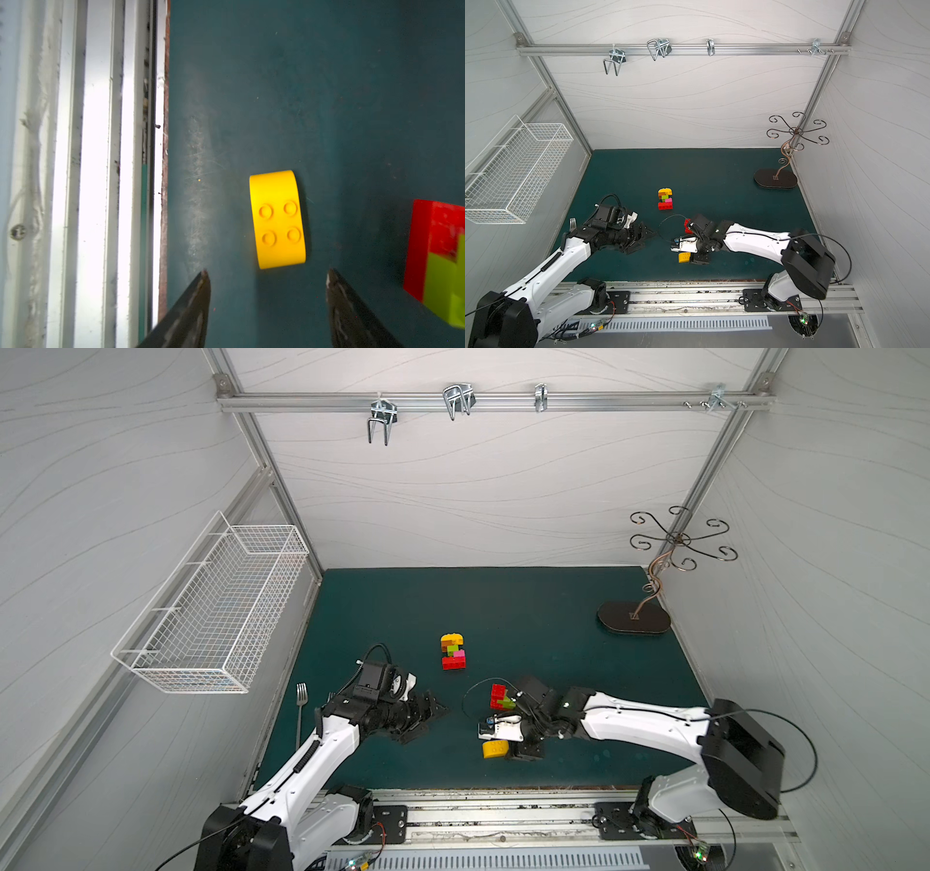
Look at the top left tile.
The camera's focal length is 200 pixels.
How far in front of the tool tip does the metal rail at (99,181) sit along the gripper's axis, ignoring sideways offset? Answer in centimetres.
Around 7.0 cm

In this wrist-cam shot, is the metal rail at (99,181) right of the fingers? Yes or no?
No

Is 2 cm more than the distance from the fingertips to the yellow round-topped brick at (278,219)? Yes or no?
No

